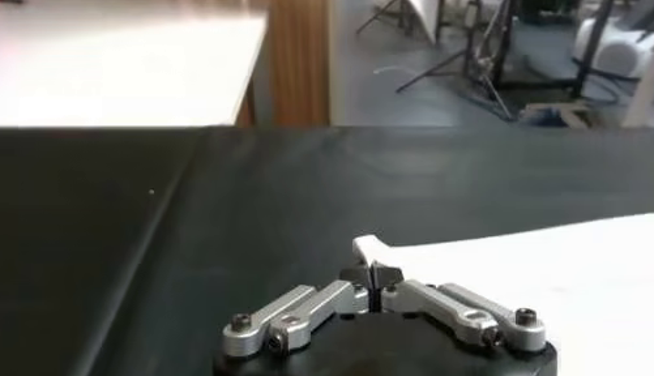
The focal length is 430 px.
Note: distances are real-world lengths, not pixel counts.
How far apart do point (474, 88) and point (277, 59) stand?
5.541ft

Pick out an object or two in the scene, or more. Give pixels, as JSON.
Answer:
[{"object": "shirt", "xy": [588, 302]}]

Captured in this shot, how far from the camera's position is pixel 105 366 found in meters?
0.27

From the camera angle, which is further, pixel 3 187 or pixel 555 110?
pixel 555 110

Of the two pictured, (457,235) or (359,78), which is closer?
(457,235)

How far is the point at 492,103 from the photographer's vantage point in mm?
2231

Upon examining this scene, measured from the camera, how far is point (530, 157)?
42.4cm

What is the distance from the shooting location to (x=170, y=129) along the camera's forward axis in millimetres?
473

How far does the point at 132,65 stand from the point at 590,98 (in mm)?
2384

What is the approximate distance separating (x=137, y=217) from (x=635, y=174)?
0.46m

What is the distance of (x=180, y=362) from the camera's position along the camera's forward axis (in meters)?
0.27

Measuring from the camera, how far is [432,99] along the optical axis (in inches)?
89.80

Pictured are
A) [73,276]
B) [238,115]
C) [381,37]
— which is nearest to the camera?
[73,276]

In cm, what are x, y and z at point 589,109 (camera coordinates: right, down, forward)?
(137.2, -41.2, 213.6)

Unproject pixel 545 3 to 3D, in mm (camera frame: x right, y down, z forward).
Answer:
(1843, -1559, 3439)

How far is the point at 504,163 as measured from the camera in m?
0.41

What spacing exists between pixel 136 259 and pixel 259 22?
592mm

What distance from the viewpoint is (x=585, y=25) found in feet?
8.45
